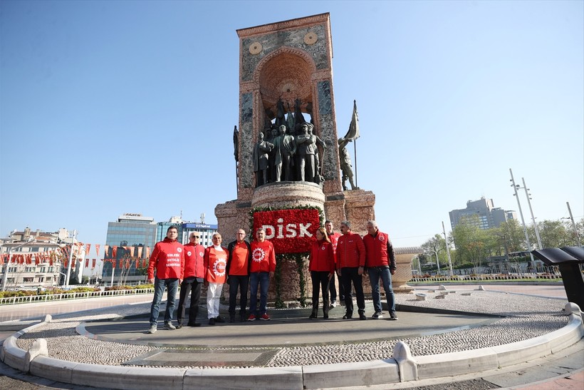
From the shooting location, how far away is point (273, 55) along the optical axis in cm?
1257

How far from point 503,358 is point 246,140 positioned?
408 inches

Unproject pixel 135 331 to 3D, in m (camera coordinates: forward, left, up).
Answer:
(4.90, 2.60, -2.26)

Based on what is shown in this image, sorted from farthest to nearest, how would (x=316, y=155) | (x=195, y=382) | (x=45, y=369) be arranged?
(x=316, y=155) → (x=45, y=369) → (x=195, y=382)

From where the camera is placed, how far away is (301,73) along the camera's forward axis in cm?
1332

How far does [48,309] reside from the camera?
42.5ft

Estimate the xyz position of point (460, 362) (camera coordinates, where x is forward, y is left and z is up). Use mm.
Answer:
(2529, -1444, -1435)

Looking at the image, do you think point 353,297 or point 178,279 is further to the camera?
point 353,297

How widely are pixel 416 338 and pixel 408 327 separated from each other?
0.84 meters

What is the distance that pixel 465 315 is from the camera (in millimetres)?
5371

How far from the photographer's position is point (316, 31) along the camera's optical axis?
40.8 ft

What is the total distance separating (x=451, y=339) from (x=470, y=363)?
87 cm

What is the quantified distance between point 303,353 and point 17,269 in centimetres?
7498

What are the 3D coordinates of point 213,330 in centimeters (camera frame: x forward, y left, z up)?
(480, 128, -220)

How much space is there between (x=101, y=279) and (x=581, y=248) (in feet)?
296

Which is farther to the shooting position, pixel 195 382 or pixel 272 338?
pixel 272 338

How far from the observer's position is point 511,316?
190 inches

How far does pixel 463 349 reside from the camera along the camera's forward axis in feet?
9.44

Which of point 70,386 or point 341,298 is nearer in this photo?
point 70,386

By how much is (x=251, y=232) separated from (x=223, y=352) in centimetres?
463

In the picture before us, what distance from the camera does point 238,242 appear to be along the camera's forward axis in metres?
5.95

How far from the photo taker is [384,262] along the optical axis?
537 cm

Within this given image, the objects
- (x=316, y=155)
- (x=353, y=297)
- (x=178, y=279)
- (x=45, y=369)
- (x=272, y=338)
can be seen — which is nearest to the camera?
(x=45, y=369)
